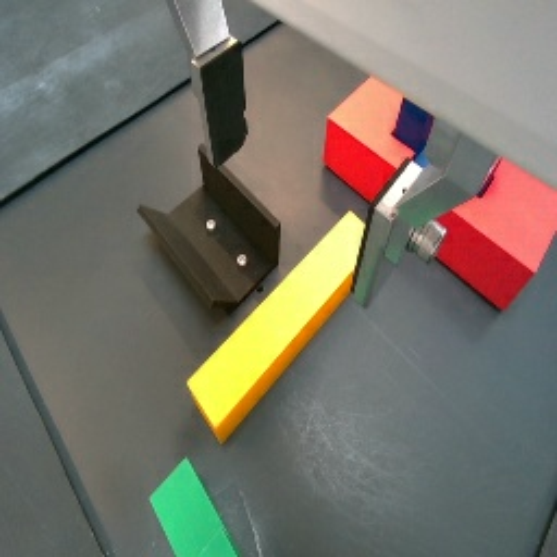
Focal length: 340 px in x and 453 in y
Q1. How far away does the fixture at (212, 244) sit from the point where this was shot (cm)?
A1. 36.0 cm

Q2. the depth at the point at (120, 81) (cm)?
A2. 44.6 cm

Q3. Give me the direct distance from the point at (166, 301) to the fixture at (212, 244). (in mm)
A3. 64 mm

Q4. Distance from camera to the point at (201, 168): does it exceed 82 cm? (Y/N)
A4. N

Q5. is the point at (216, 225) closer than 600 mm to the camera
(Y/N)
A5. Y

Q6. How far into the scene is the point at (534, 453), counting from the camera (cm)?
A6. 27.8 cm

